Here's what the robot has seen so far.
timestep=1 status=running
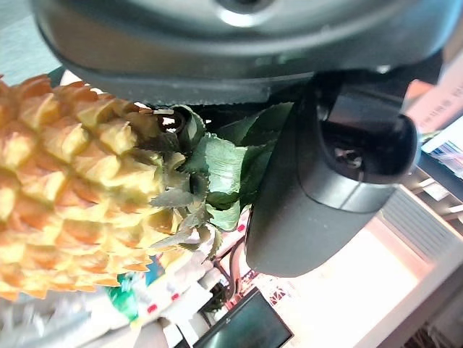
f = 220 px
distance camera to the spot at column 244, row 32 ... 4.1 cm.
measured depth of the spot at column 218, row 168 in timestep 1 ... 8.1 cm.
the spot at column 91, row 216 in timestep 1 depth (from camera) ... 8.2 cm.
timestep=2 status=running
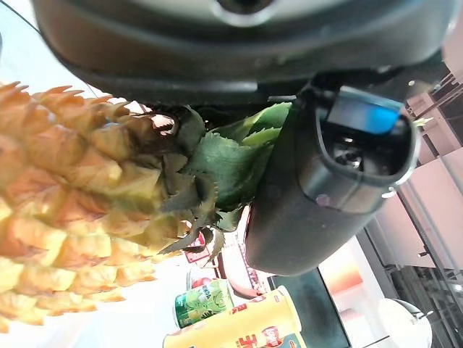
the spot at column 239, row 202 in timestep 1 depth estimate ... 9.1 cm.
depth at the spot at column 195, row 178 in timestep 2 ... 8.4 cm.
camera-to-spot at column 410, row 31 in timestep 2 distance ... 4.1 cm.
